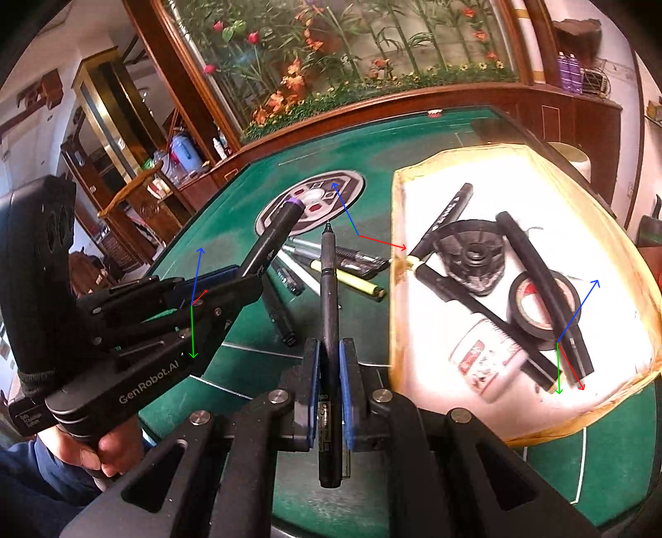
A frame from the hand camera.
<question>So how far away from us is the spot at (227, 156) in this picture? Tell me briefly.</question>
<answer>About 59.8 inches from the camera.</answer>
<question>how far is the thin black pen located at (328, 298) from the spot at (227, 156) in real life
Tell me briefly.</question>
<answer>Roughly 70.0 inches in a straight line.</answer>
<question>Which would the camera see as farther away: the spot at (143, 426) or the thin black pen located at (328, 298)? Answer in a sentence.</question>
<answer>I think the spot at (143, 426).</answer>
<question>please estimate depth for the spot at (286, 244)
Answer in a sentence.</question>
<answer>It's roughly 12.5 inches from the lens.</answer>
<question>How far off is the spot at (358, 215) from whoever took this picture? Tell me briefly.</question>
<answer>About 12.3 inches.</answer>
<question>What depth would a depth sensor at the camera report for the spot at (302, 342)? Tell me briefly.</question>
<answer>Roughly 8.4 inches from the viewpoint.</answer>
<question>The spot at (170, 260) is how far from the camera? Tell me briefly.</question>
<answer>Around 19.8 inches.</answer>
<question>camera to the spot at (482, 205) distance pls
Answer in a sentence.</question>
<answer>It's roughly 9.1 inches from the lens.</answer>
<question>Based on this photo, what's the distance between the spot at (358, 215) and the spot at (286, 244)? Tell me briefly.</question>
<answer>Close to 3.8 inches.</answer>
